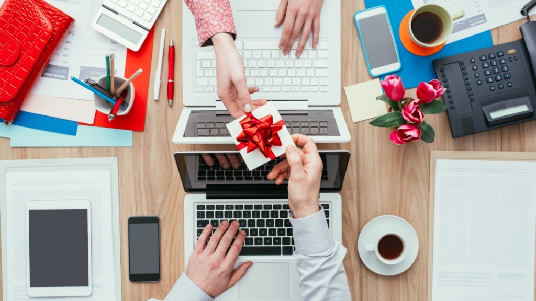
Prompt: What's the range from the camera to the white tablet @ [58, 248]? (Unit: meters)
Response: The camera is 0.936 m from the white tablet @ [58, 248].

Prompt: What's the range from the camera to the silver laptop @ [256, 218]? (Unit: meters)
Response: The camera is 0.924 m from the silver laptop @ [256, 218].

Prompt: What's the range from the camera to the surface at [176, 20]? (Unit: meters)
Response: The camera is 0.938 m from the surface at [176, 20].

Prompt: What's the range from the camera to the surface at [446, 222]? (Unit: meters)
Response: The camera is 0.936 m from the surface at [446, 222].

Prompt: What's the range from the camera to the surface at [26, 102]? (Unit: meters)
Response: The camera is 0.939 m from the surface at [26, 102].

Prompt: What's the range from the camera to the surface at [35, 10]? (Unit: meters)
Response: The camera is 0.913 m from the surface at [35, 10].

